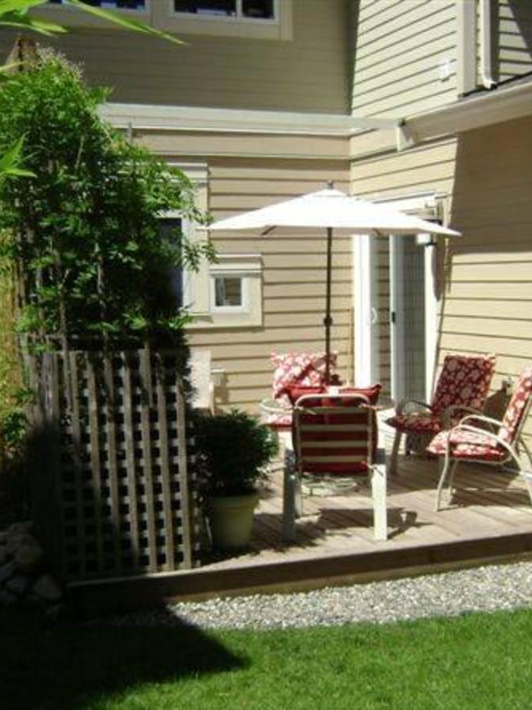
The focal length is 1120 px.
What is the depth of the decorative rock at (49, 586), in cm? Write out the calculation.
Edges: (32, 591), (61, 591)
Actual span ≈ 14.8 cm
Span in the image = 61 - 32 = 29 px
Depth = focal length * actual span / span in the image = 1120 * 14.8 / 29 = 571.6 cm
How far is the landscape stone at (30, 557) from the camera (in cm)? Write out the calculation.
Edges: (29, 543), (29, 572)
Actual span ≈ 15.1 cm
Span in the image = 572 - 543 = 29 px
Depth = focal length * actual span / span in the image = 1120 * 15.1 / 29 = 583.2 cm
